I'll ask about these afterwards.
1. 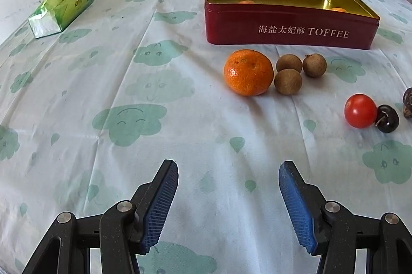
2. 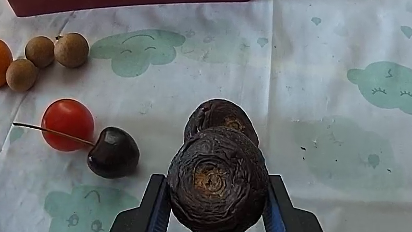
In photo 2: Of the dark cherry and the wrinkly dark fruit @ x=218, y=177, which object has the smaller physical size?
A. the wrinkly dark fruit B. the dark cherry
B
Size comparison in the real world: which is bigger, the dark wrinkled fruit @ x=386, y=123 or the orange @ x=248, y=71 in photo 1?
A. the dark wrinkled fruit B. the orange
B
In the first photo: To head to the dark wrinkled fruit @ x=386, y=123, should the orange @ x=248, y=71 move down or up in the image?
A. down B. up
A
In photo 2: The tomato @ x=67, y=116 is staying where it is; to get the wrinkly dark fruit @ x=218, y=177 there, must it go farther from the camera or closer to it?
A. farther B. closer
A
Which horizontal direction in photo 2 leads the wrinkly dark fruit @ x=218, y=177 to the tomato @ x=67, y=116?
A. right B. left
B
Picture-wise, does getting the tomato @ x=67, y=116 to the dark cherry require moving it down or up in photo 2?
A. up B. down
B
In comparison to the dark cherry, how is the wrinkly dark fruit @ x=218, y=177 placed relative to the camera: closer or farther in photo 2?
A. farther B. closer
B
